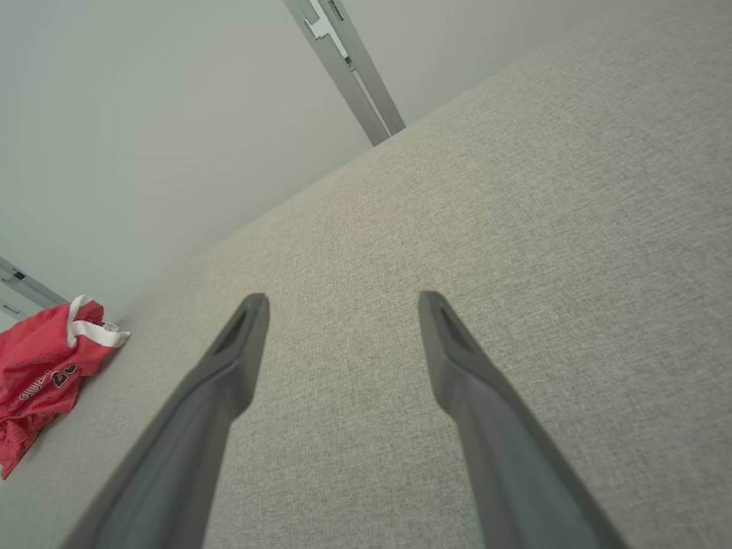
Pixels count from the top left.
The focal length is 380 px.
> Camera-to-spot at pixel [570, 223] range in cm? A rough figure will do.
23 cm
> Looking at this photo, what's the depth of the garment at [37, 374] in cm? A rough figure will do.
41 cm
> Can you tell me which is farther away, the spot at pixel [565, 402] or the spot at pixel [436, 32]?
the spot at pixel [436, 32]
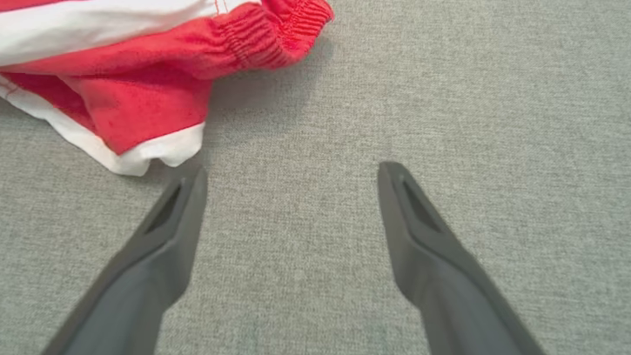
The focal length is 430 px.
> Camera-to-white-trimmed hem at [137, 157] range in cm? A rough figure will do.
17 cm
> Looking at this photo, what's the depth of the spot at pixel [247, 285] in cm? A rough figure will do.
17 cm
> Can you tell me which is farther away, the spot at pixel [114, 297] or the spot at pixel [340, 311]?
the spot at pixel [340, 311]
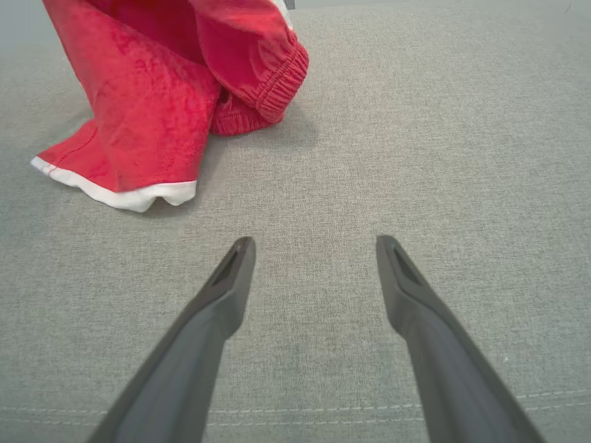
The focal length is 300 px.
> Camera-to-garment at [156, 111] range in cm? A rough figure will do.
19 cm
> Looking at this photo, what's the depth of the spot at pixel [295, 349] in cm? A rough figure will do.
16 cm
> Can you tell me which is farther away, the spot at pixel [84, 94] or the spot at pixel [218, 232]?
the spot at pixel [84, 94]
